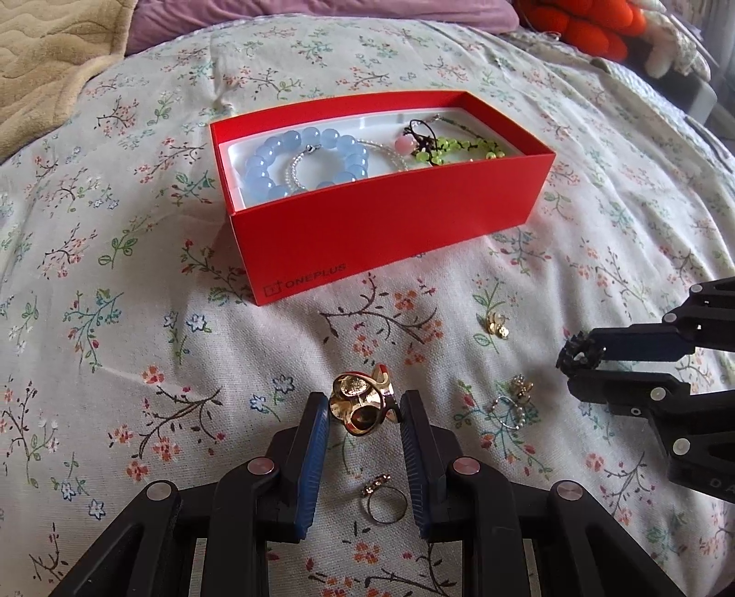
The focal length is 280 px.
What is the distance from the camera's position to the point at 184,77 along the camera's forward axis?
0.261 meters

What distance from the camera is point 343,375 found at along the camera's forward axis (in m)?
0.122

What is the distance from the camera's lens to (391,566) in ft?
0.332

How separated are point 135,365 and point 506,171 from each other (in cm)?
20.9

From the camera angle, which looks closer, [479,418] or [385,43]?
[479,418]

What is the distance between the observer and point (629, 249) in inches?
7.99

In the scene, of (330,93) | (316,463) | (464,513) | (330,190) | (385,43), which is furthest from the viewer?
(385,43)

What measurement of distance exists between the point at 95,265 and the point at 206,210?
8.1 cm

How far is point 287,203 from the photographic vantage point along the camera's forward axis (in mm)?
120

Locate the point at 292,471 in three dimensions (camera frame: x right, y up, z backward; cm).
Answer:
(-1.9, -4.1, -7.7)

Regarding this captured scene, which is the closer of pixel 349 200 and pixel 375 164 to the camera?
pixel 349 200

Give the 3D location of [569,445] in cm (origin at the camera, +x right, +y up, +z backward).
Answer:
(9.5, -6.5, -13.0)

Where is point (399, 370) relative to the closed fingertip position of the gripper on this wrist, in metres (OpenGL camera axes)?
(0.014, 0.008, -0.018)

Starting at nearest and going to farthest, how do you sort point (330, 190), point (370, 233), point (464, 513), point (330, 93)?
point (464, 513) < point (330, 190) < point (370, 233) < point (330, 93)

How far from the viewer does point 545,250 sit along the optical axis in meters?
0.192

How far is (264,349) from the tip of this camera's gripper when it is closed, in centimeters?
5.1

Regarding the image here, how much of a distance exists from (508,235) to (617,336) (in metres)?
0.096

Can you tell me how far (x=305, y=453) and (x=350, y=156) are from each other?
14.8 centimetres

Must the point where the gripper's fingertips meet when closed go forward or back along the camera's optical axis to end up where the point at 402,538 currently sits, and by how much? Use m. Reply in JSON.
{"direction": "back", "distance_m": 0.022}

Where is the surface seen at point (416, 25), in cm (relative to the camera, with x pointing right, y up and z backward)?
(7.3, 43.0, -37.4)

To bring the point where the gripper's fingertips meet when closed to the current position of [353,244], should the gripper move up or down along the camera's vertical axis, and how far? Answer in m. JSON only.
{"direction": "up", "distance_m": 0.065}

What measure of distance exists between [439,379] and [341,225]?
0.080m

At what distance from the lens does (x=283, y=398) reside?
0.443 feet

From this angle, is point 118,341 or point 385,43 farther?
point 385,43

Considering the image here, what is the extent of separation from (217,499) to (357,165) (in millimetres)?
160

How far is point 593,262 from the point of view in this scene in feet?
0.617

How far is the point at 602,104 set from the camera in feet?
1.148
